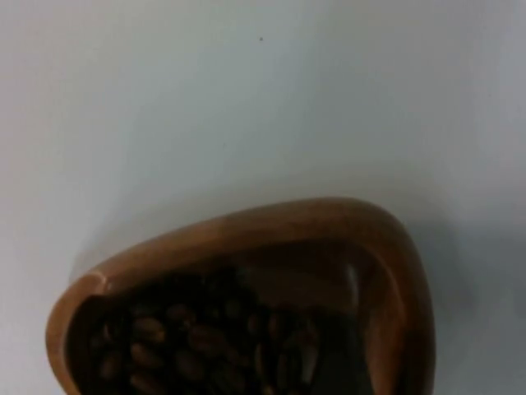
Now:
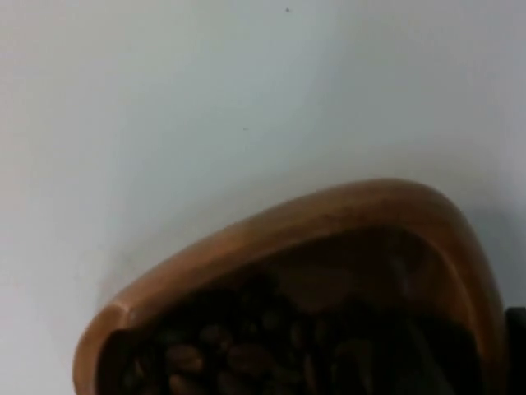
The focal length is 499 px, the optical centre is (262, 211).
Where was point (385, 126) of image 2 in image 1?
[348, 142]
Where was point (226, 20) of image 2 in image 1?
[206, 48]
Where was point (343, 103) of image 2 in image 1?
[311, 121]
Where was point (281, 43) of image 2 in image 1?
[255, 68]
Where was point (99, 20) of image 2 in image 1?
[91, 46]
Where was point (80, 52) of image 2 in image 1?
[74, 75]
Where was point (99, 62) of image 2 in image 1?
[92, 84]
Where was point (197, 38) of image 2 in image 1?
[181, 63]
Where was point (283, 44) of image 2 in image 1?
[258, 68]
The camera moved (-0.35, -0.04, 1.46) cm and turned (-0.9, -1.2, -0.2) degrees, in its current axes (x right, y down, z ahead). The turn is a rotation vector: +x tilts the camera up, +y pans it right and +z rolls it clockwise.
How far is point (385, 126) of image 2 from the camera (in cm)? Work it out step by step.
Match in image 1: (348, 142)
Lens distortion: small
Without the rotation = (348, 142) rotated by (0.9, 1.2, 0.2) degrees = (359, 134)
Parallax in x = 359 − 385 = -26 px
Pixels from centre = 359 − 262 = 97 px
Depth = (focal length × move right − pixels from centre × move ahead) ÷ parallax = (499 × (-0.35) − 97 × 1.46) ÷ (-26) = (-174.65 − 141.62) ÷ (-26) = -316.27 ÷ (-26) = 12.2 cm
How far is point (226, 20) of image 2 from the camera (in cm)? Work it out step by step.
Match in image 1: (206, 48)
Lens distortion: small
Without the rotation = (206, 48) rotated by (0.9, 1.2, 0.2) degrees = (217, 39)
Parallax in y = 39 − 20 = 19 px
Pixels from centre = 39 − 211 = -172 px
Depth = (focal length × move down − pixels from centre × move ahead) ÷ parallax = (499 × (-0.04) − (-172) × 1.46) ÷ 19 = (-19.96 − (-251.12)) ÷ 19 = 231.16 ÷ 19 = 12.2 cm
